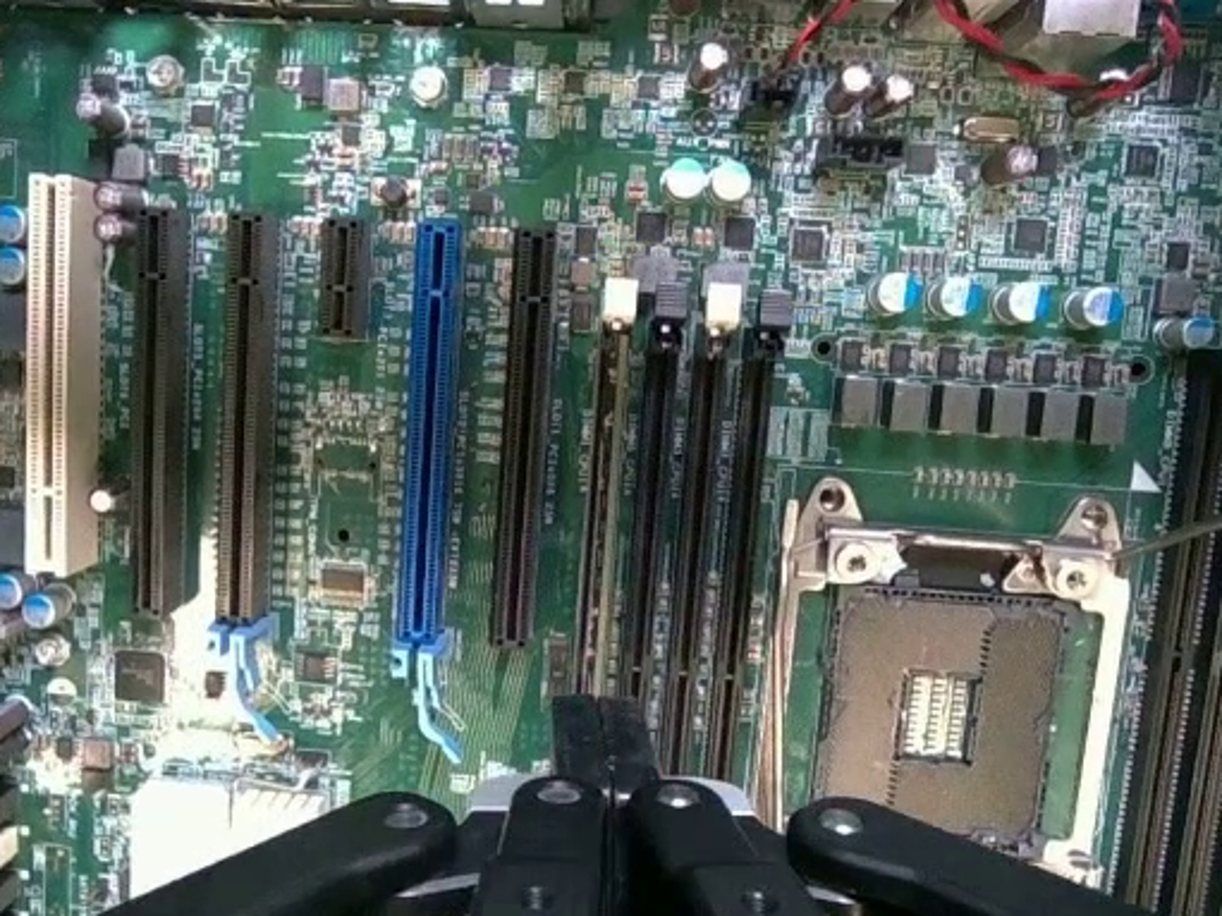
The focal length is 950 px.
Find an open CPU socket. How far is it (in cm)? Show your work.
Position in the image: (941, 685)
Edges: (779, 668), (1116, 692)
Size in the image = √((1116 - 779)² + (692 - 668)²) = 338 px
True size ≈ 7.4 cm
Depth = focal length · true size / size in the image = 950 · 7.4 / 338 = 20.8 cm
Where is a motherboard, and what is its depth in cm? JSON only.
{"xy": [331, 496], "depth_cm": 21.1}
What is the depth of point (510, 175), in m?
0.201
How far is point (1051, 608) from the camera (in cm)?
20.2
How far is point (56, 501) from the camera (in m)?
0.199
